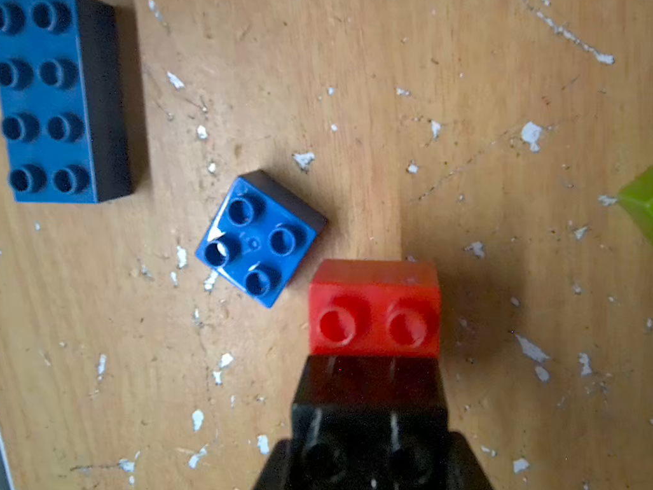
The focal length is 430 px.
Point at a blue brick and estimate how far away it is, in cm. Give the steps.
Pixel: (259, 239)
Edges: (219, 209), (300, 264)
Size in pixels = √((300 - 219)² + (264 - 209)²) = 98 px
Real size ≈ 3.1 cm
Depth = focal length × real size / size in pixels = 430 × 3.1 / 98 = 13.6 cm
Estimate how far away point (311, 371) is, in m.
0.093
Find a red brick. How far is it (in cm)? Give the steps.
Pixel: (372, 312)
Edges: (308, 306), (441, 310)
Size in pixels = √((441 - 308)² + (310 - 306)²) = 133 px
Real size ≈ 3.1 cm
Depth = focal length × real size / size in pixels = 430 × 3.1 / 133 = 10.0 cm
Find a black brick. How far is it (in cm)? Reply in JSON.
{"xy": [369, 400], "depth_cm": 8.5}
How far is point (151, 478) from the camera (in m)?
0.188
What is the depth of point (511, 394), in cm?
16.1
